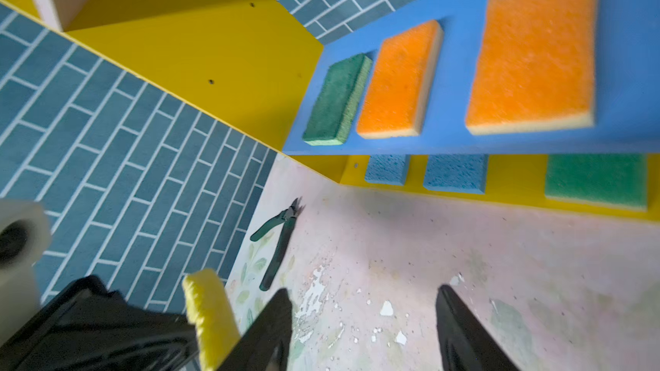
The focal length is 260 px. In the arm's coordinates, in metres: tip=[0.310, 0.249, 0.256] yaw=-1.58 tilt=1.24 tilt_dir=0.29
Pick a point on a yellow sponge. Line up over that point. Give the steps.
Yellow sponge: pixel (211, 317)
Where the gripper would land: (529, 340)
Offset right in the image ≈ -0.085 m
Offset up in the image ≈ 0.001 m
Image right, in the arm's axes = (cos(yaw), sin(yaw)) = (cos(-1.58), sin(-1.58)) = (-0.009, -1.000)
Image up, in the arm's axes = (-sin(yaw), cos(yaw)) = (1.000, -0.009)
Move = offset right × image right + offset up × image up = -0.085 × (-0.009, -1.000) + 0.001 × (1.000, -0.009) = (0.002, 0.085) m
New position = tip + move = (0.310, 0.249) + (0.002, 0.085) = (0.312, 0.334) m
Length of the move = √(0.002² + 0.085²) = 0.085 m
Lined up to begin with (within 0.02 m)? 0.085 ≥ 0.02, so no
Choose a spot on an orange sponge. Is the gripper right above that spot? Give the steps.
Orange sponge: pixel (533, 83)
Where the gripper would land: (529, 340)
Offset right in the image ≈ 0.086 m
Offset up in the image ≈ 0.117 m
Image right, in the arm's axes = (cos(yaw), sin(yaw)) = (cos(-1.58), sin(-1.58)) = (-0.009, -1.000)
Image up, in the arm's axes = (-sin(yaw), cos(yaw)) = (1.000, -0.009)
Move = offset right × image right + offset up × image up = 0.086 × (-0.009, -1.000) + 0.117 × (1.000, -0.009) = (0.116, -0.087) m
New position = tip + move = (0.310, 0.249) + (0.116, -0.087) = (0.426, 0.162) m
Length of the move = √(0.116² + (-0.087)²) = 0.145 m
Lined up (within 0.02 m)? 0.145 ≥ 0.02, so no
